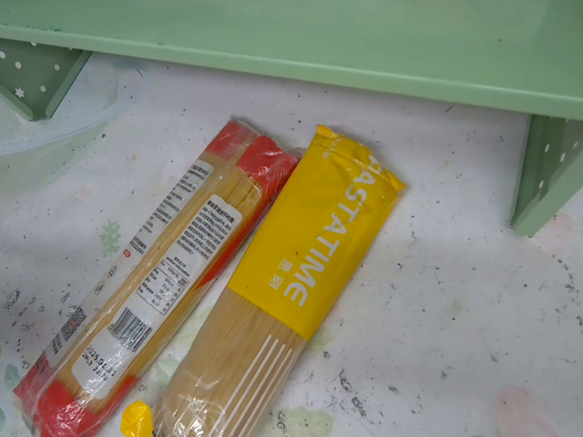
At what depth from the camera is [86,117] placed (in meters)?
0.401

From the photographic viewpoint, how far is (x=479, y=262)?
0.819 feet

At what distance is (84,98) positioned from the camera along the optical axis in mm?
415

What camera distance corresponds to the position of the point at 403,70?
0.174m

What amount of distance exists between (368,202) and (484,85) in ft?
0.375

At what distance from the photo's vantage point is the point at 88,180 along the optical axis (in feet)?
1.184

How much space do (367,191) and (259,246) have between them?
3.58 inches

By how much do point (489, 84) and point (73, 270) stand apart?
0.348m

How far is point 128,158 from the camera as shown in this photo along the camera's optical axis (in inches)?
14.31

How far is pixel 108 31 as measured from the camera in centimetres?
23.3

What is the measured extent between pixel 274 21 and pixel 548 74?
138mm

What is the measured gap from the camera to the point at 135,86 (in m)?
0.406

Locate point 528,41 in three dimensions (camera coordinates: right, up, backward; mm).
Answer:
(109, 75, -166)

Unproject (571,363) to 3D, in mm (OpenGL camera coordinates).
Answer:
(182, -89, -211)

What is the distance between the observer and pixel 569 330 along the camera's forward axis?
0.220 metres

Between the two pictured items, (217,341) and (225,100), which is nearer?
(217,341)

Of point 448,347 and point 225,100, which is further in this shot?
point 225,100

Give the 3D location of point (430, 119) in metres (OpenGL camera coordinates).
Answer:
(0.122, 0.078, -0.311)

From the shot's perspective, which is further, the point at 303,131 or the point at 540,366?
the point at 303,131

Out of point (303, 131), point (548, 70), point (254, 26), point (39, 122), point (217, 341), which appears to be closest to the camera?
point (548, 70)

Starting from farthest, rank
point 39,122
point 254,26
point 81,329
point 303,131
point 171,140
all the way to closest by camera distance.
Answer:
point 39,122
point 171,140
point 303,131
point 81,329
point 254,26

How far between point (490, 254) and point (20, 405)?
395 mm

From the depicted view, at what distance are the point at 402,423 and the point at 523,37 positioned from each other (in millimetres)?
213
